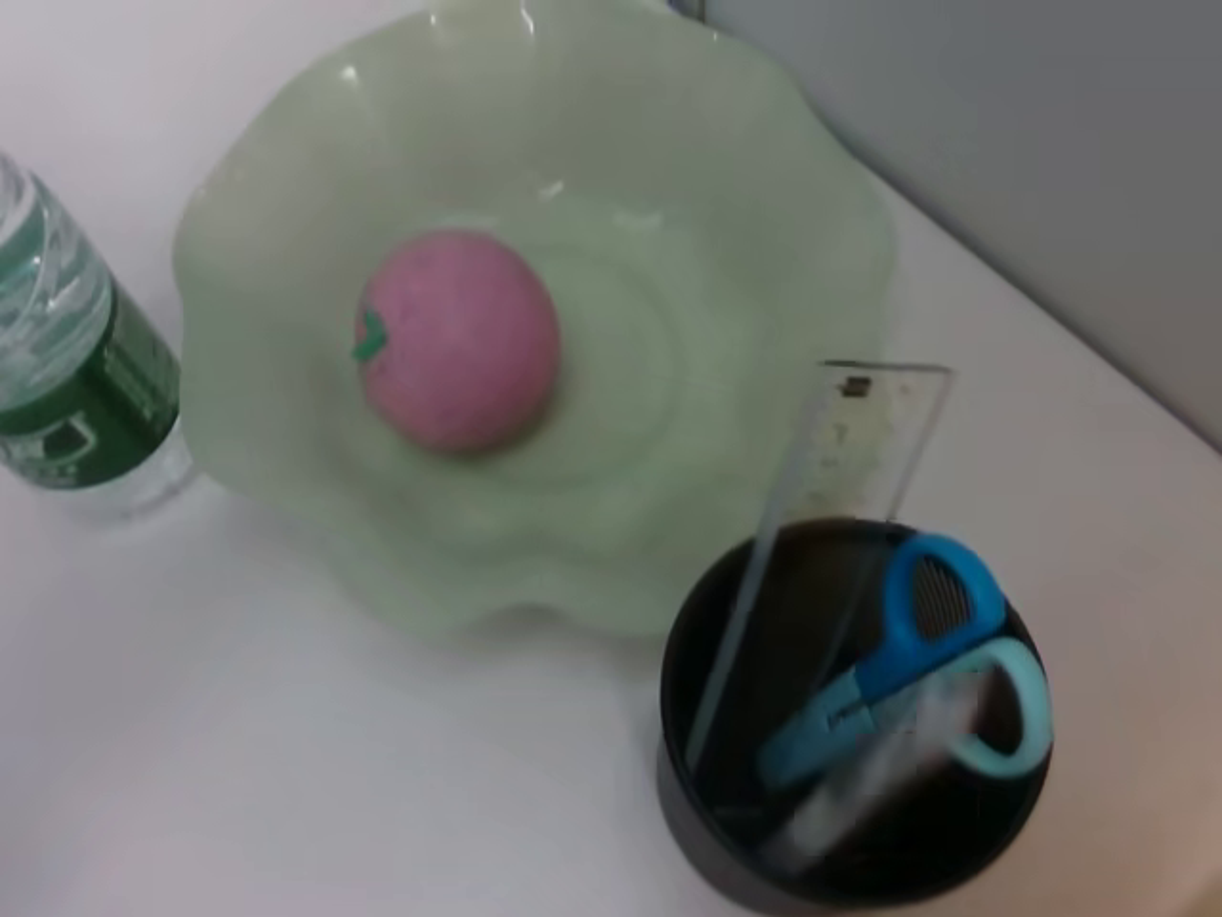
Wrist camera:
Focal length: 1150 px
**Which sits in front relative to the camera, the pink peach or the blue scissors? Reply in plain English.**
Comparing how far the pink peach and the blue scissors are from the camera, the nearer is the blue scissors.

**Can you estimate how wide the pink peach actually is? Roughly is fine. Reply in plain English.**
Width-wise, the pink peach comes in at 6cm.

**What's the z-distance of the bottle from the camera? Roughly is fine. Reply in plain English.**
The camera sees the bottle at a depth of 30cm.

